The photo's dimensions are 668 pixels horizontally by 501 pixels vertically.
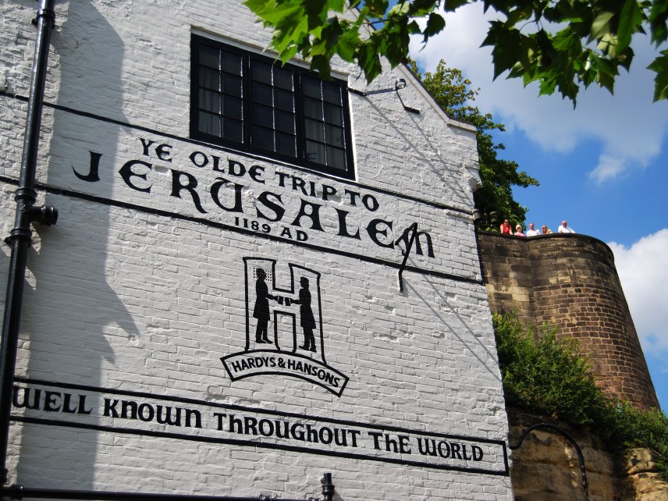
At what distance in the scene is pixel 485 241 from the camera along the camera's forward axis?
21886 mm

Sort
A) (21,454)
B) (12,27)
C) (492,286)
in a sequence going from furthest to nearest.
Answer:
(492,286) > (12,27) > (21,454)

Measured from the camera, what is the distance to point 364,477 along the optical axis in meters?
9.29

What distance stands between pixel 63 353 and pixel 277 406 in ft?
7.32

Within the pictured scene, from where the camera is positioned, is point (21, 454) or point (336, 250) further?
point (336, 250)

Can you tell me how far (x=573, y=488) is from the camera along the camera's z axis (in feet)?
41.2

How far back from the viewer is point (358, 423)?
377 inches

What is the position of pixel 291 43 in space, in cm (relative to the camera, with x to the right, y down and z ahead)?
(-32, -155, 665)

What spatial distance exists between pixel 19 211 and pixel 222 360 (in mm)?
2483

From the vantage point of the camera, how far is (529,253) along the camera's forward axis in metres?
22.2

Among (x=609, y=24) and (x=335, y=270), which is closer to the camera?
(x=609, y=24)

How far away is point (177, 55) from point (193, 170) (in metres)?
1.62

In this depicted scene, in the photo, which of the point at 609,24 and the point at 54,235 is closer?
the point at 609,24

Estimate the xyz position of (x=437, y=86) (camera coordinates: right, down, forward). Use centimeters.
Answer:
(322, -511, 2774)

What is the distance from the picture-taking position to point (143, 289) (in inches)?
358

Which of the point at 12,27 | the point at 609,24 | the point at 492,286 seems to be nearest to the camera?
the point at 609,24

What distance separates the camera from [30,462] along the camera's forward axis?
772 centimetres

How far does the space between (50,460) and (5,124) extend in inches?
138

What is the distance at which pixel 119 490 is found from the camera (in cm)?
800

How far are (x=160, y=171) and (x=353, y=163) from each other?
2691mm

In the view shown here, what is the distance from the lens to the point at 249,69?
11.2 meters

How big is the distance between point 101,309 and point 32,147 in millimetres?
1757

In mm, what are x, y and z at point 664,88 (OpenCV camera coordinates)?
(2295, -1125, 6215)
